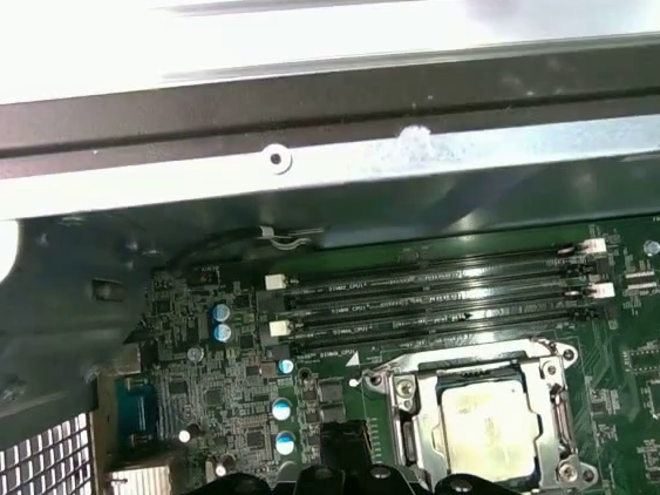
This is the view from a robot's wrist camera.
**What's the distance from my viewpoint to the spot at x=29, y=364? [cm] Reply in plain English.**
From the lens, the spot at x=29, y=364 is about 10.3 cm away.

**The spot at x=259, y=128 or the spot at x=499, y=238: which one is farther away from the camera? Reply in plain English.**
From the camera's viewpoint, the farther of the spot at x=259, y=128 and the spot at x=499, y=238 is the spot at x=499, y=238.

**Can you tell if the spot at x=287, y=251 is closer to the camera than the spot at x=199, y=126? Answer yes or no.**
No

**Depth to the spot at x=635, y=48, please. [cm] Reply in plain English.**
The spot at x=635, y=48 sits 8.1 cm from the camera.

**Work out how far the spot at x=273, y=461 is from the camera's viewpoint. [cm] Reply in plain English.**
The depth of the spot at x=273, y=461 is 20.8 cm.

